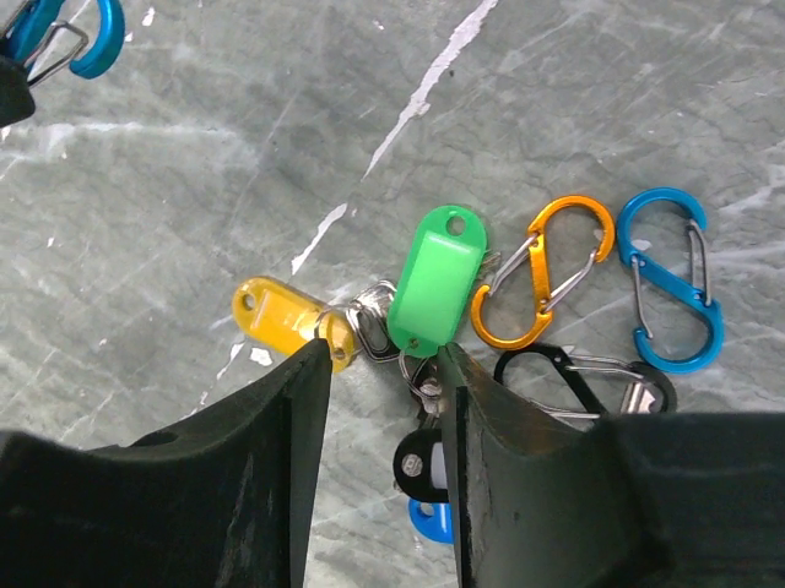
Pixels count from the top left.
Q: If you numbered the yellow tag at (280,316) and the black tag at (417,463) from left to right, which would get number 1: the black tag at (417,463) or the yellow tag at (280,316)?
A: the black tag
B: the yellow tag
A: B
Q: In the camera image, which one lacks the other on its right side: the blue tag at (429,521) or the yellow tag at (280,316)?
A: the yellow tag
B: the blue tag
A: B
